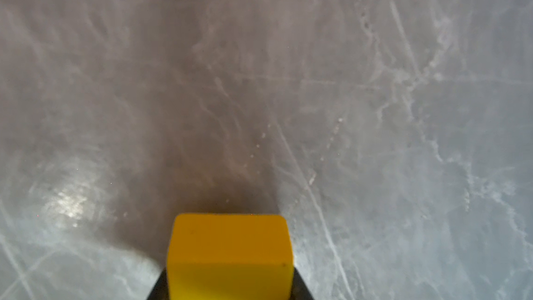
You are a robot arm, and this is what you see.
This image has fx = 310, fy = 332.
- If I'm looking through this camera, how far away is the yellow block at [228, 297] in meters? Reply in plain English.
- I'd estimate 0.082 meters.
